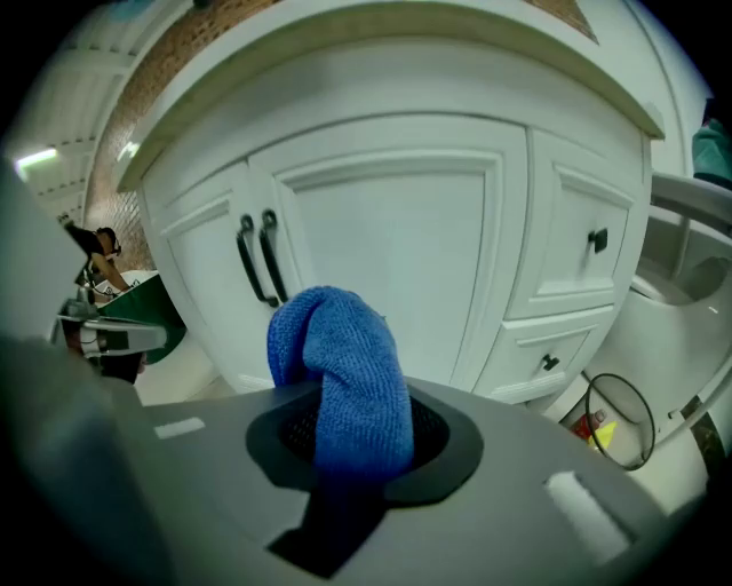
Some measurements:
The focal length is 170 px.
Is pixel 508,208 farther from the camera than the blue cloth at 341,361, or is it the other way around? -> Pixel 508,208
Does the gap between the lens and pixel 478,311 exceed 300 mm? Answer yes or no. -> No
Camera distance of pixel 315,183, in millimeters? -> 153 mm
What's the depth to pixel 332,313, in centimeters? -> 7.7 cm
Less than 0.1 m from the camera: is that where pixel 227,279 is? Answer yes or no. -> No
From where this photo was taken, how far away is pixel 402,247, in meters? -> 0.175 m
